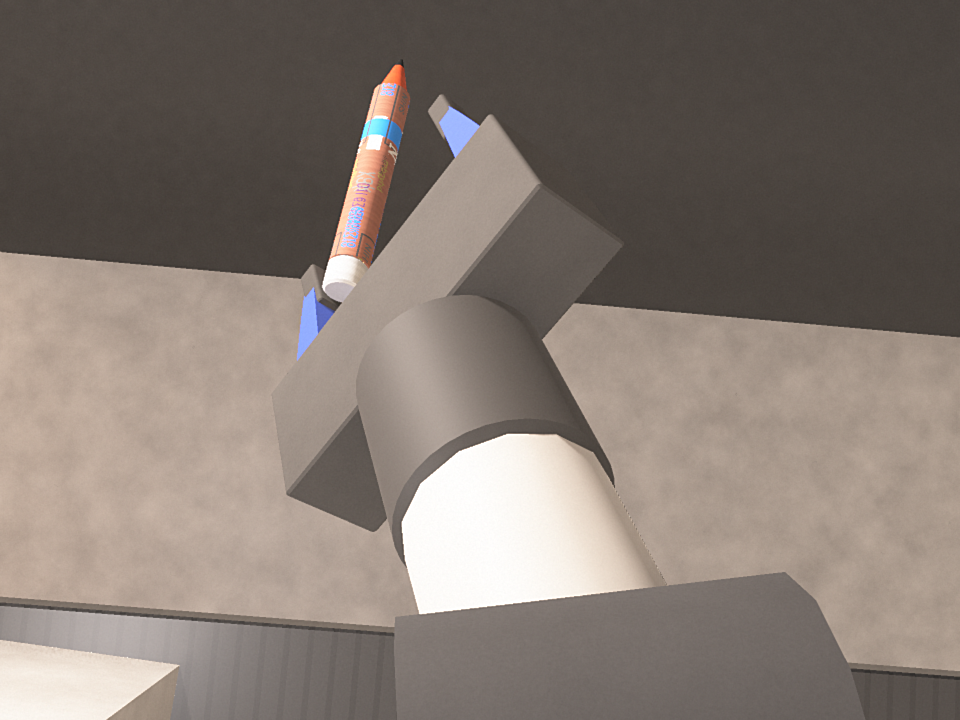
the marker seen at (368, 186) depth value (inches):
15.5
camera-to-pixel (792, 477) distance (inches):
57.3
camera range to pixel (946, 407) (inches):
58.1
pixel (249, 387) depth estimate (inches):
56.5
pixel (666, 240) compared to pixel (121, 139), nearer:
pixel (121, 139)
depth at pixel (814, 685) (inches):
6.5
pixel (666, 240) / the marker seen at (368, 186) distance (inches):
28.0
